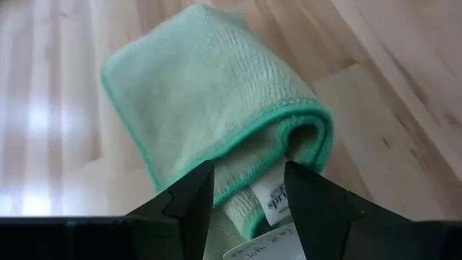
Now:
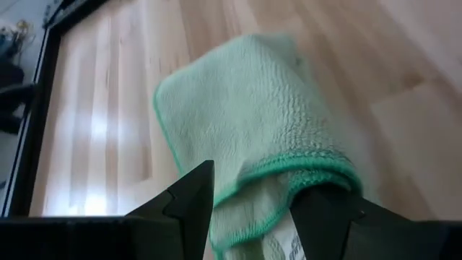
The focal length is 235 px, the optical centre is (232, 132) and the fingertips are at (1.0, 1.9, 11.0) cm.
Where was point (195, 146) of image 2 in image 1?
[157, 119]
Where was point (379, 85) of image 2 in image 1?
[320, 65]
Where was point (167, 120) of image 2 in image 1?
[121, 95]
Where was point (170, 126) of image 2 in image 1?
[124, 101]
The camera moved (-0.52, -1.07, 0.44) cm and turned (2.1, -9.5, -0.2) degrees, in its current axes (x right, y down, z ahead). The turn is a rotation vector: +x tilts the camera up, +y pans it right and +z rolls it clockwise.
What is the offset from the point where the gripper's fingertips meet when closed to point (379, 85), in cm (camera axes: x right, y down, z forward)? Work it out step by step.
Same point in image 1: (320, 65)
Lens distortion: small
Without the rotation = (320, 65) rotated by (-2.1, 9.5, 0.2) degrees = (367, 70)
Parallax in y = 70 − 85 = -15 px
Pixels from centre = 70 − 132 = -62 px
Depth = (focal length × move down − pixels from centre × move ahead) / parallax = (235 × (-1.07) − (-62) × 0.44) / (-15) = (-251.45 − (-27.28)) / (-15) = -224.17 / (-15) = 14.9 cm
Right of the camera = (x − centre x) × depth / focal length = (379 − 232) × 14.9 / 235 = 9.3 cm
Down from the camera = (y − centre y) × depth / focal length = (85 − 132) × 14.9 / 235 = -3.0 cm
Offset = (right, down, depth) − fingertips = (9.3, -3.0, 14.9) − (1.0, 1.9, 11.0) = (8.3, -4.9, 3.9) cm
If I closed now, would that point be between the fingertips? no
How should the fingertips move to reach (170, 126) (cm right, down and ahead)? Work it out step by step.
Same point in image 1: (124, 101)
Lens distortion: small
Without the rotation = (124, 101) rotated by (-2.1, 9.5, 0.2) degrees = (169, 111)
Parallax in y = 111 − 126 = -15 px
Pixels from centre = 111 − 132 = -21 px
Depth = (focal length × move down − pixels from centre × move ahead) / parallax = (235 × (-1.07) − (-21) × 0.44) / (-15) = (-251.45 − (-9.24)) / (-15) = -242.21 / (-15) = 16.1 cm
Right of the camera = (x − centre x) × depth / focal length = (170 − 232) × 16.1 / 235 = -4.2 cm
Down from the camera = (y − centre y) × depth / focal length = (126 − 132) × 16.1 / 235 = -0.4 cm
Offset = (right, down, depth) − fingertips = (-4.2, -0.4, 16.1) − (1.0, 1.9, 11.0) = (-5.2, -2.3, 5.1) cm
If I closed now, would that point be between the fingertips? no
